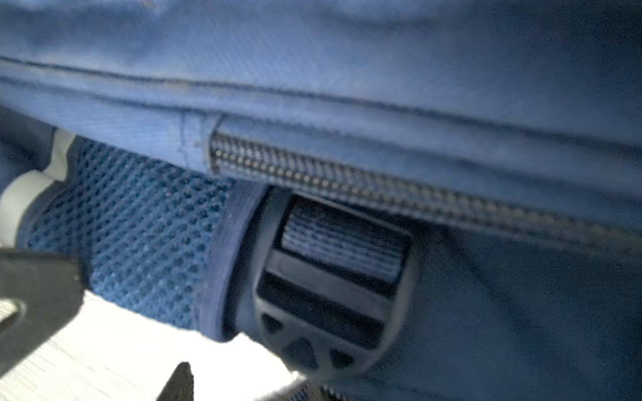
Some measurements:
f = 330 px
i need the depth for the spot at pixel <25, 78>
In mm, please.
Answer: 62 millimeters
am i right that the spot at pixel <186, 394> is further from camera than the spot at pixel <169, 349>
Answer: no
So is the spot at pixel <242, 175> further from the camera than 30 millimeters, would you say?
Answer: yes
Please verify whether the lens is less than 30 millimeters from the spot at pixel <275, 79>.
Answer: no
The spot at pixel <96, 228> is how far from the camera, in mm?
Answer: 75 millimeters
Given 190 millimeters, is the spot at pixel <303, 395> nearer the camera than that?
Answer: yes
